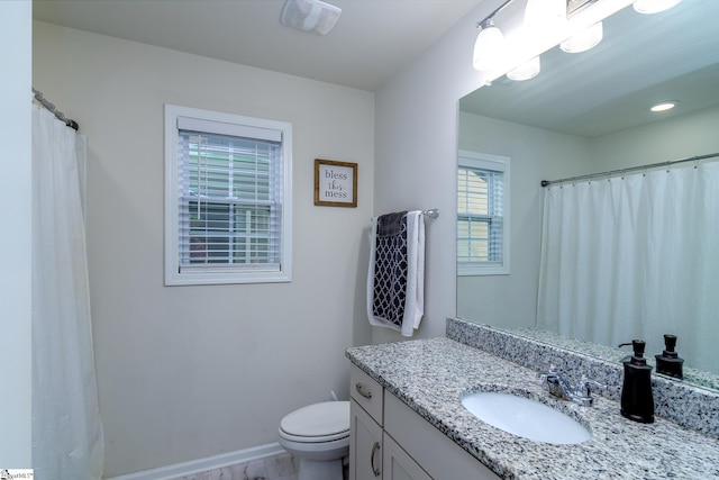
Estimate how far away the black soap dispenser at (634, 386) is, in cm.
83.3
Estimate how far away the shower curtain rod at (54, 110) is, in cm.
138.8
